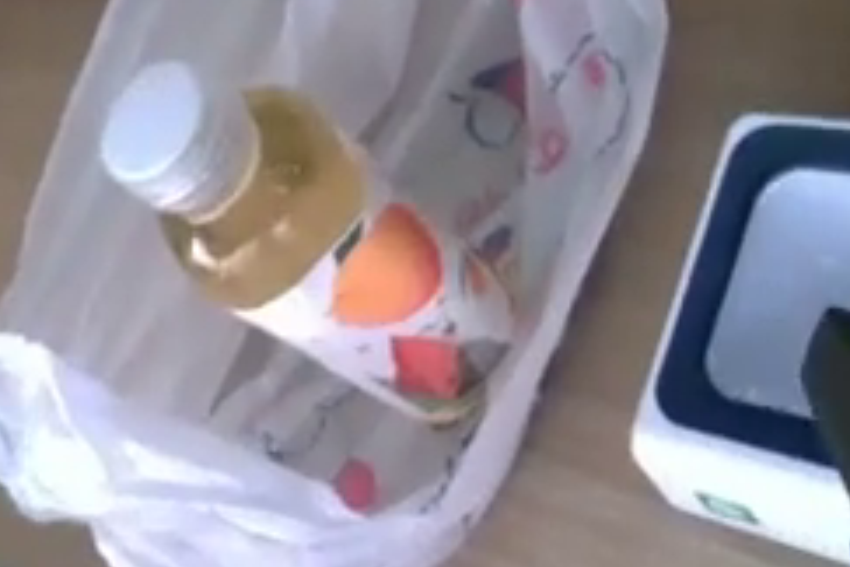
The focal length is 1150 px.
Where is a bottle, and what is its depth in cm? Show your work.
Pixel: (306, 250)
Opposite edges: (237, 314), (374, 168)
Size in pixels = √((374 − 237)² + (314 − 168)²) = 200 px
True size ≈ 6.2 cm
Depth = focal length × true size / size in pixels = 1150 × 6.2 / 200 = 35.6 cm
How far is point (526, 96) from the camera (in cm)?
47.4
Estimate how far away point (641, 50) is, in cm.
42.1
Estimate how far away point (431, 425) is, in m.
0.450
